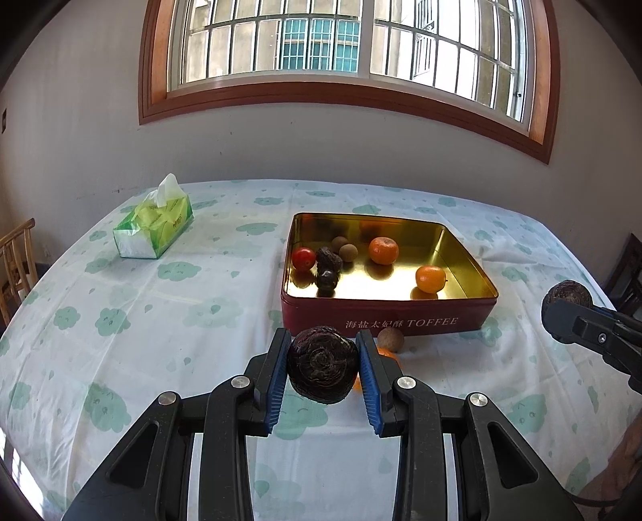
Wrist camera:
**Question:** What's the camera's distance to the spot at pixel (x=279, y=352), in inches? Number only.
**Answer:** 3.9

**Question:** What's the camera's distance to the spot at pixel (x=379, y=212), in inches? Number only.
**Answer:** 19.3

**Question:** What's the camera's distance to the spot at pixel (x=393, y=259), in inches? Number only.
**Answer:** 12.9

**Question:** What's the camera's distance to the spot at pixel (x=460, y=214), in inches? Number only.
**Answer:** 21.3

